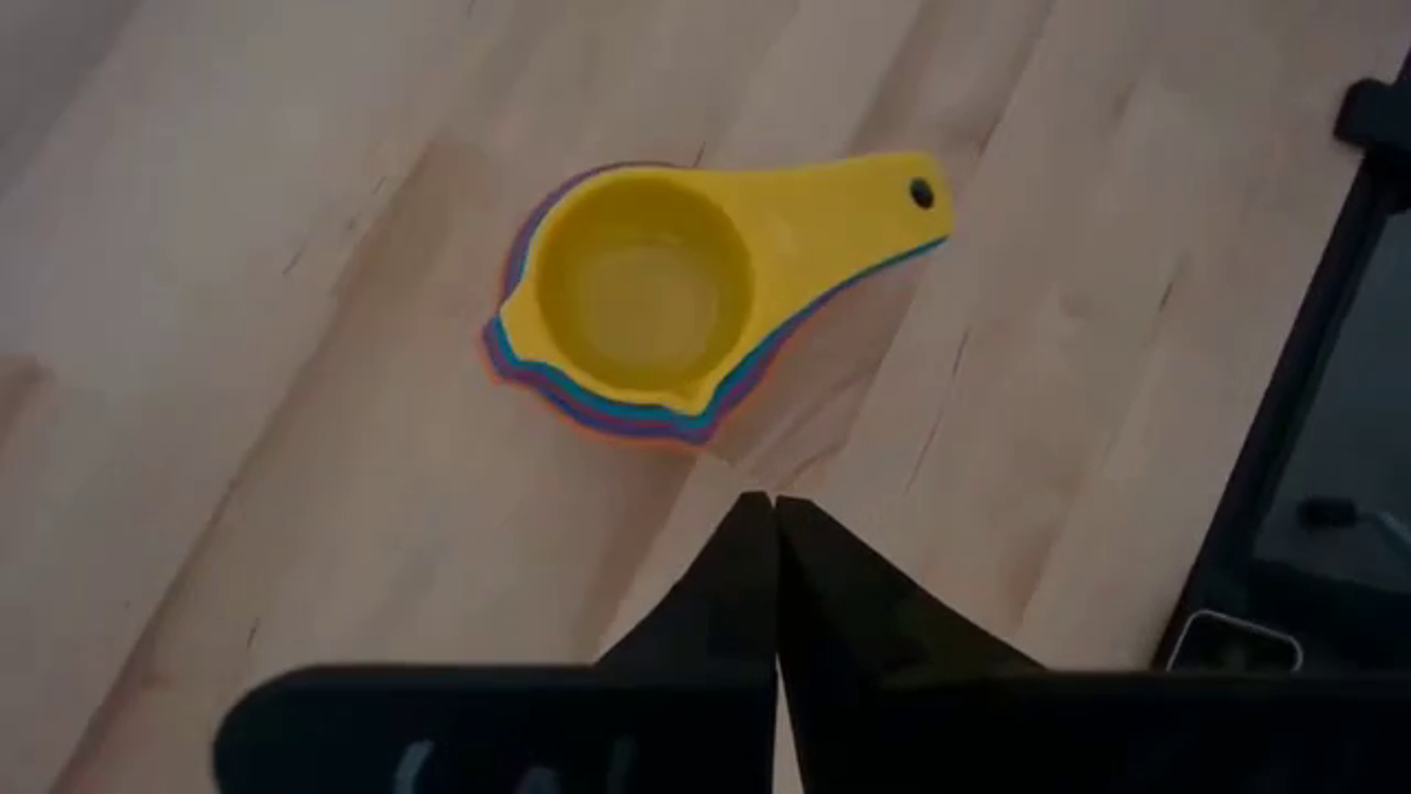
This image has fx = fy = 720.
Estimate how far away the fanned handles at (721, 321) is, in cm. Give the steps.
Actual span ≈ 6.9 cm
Endpoints: (714, 171), (726, 418)
Apparent span = √((726 - 714)² + (418 - 171)²) = 247 px
Distance from the camera = focal length × actual span / apparent span = 720 × 6.9 / 247 = 20.1 cm
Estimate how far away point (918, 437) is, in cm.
27.2
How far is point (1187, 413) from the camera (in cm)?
28.6
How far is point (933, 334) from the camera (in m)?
0.276
